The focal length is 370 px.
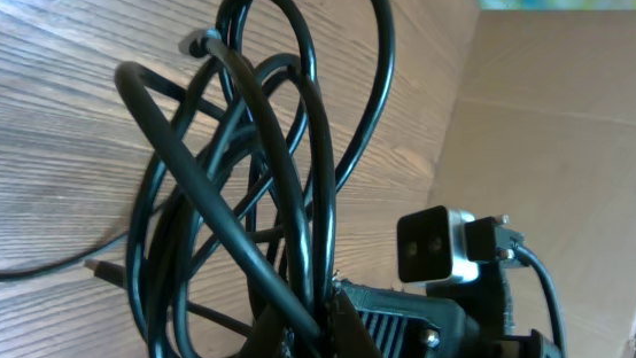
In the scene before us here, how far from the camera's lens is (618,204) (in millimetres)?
681

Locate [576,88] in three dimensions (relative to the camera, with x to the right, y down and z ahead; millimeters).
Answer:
(514, -179, 731)

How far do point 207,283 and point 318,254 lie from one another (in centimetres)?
35.4

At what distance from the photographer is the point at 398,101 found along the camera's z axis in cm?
64.1

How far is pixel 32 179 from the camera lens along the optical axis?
0.249 metres

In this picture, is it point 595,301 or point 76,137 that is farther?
point 595,301

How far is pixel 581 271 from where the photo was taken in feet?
2.319

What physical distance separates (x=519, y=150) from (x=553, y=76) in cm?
16.5

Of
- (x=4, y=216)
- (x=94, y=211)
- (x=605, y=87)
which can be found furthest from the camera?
(x=605, y=87)

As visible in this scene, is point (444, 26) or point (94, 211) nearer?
point (94, 211)

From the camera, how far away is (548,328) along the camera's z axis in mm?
729

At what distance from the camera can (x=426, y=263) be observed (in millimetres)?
205

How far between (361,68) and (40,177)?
40.1 cm

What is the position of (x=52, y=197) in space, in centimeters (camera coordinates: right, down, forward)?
(-18.8, 1.3, 26.1)

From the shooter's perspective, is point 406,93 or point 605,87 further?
point 605,87

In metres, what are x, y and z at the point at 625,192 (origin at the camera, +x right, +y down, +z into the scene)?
(0.562, 0.024, 0.676)

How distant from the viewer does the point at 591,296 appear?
2.280 feet

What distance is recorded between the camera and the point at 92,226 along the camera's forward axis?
289 millimetres

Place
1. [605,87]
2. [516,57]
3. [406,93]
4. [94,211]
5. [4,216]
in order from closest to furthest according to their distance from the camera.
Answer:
[4,216], [94,211], [406,93], [605,87], [516,57]

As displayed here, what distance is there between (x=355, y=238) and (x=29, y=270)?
0.467 meters

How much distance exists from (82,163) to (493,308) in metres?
0.285

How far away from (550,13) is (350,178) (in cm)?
58.9

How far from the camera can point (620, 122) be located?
0.688 metres
